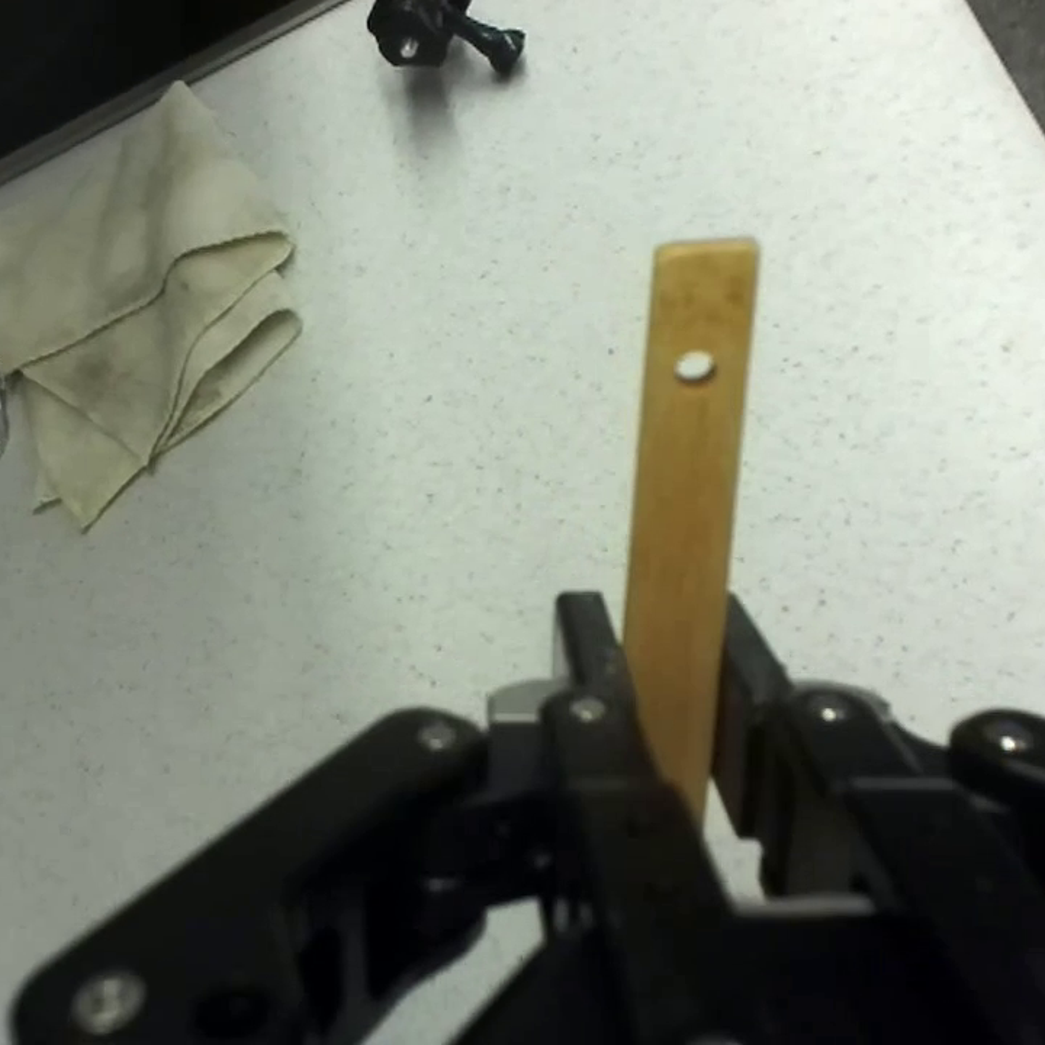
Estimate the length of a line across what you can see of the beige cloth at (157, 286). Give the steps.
Real span ≈ 14.6 cm
Endpoints: (20, 389), (269, 202)
Span in pixels = √((269 − 20)² + (389 − 202)²) = 311 px
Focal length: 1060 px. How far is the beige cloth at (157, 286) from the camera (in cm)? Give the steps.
Depth = focal length × real span ÷ span in pixels = 1060 × 14.6 ÷ 311 = 49.8 cm
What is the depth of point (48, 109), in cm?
57.3
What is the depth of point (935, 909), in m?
0.087
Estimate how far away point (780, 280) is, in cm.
35.3
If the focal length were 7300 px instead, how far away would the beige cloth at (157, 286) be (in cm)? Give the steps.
Depth = focal length × real span ÷ span in pixels = 7300 × 14.6 ÷ 311 = 342.7 cm
